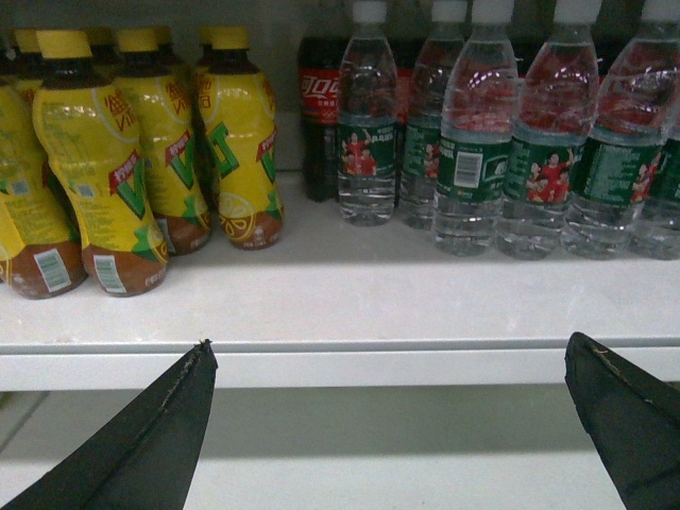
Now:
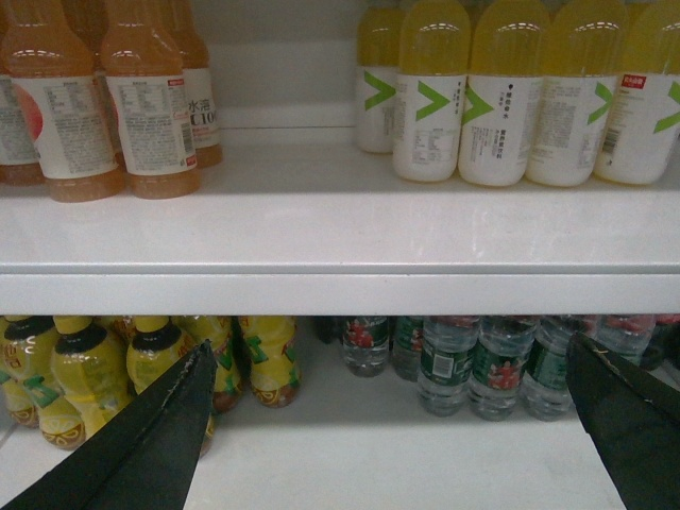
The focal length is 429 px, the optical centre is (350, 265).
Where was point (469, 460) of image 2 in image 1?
[504, 293]
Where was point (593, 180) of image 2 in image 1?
out of view
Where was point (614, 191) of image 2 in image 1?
out of view
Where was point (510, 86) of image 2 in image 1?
out of view
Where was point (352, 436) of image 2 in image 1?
[348, 273]
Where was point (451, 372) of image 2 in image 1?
[478, 178]
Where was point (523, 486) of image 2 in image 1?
[579, 315]
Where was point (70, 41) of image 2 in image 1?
out of view
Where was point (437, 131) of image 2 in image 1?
out of view
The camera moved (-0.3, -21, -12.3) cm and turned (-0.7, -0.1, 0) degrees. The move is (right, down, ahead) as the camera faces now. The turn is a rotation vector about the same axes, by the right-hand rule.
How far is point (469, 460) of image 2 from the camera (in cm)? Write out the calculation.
In image 1: (504, 293)
Lens distortion: small
Corrected for the turn = (504, 293) rotated by (0.7, 0.1, 0) degrees = (505, 288)
Parallax in y = 288 - 460 = -172 px
Pixels from centre = 288 - 265 = 23 px
Depth = (focal length × move down - pixels from centre × move ahead) / parallax = (429 × (-21) - 23 × (-12.3)) / (-172) = (-9009 - (-282.9)) / (-172) = -8726.1 / (-172) = 50.7 cm
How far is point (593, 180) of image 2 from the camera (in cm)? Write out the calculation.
In image 1: out of view, so can't triangulate
Depth ≈ 43.5 cm
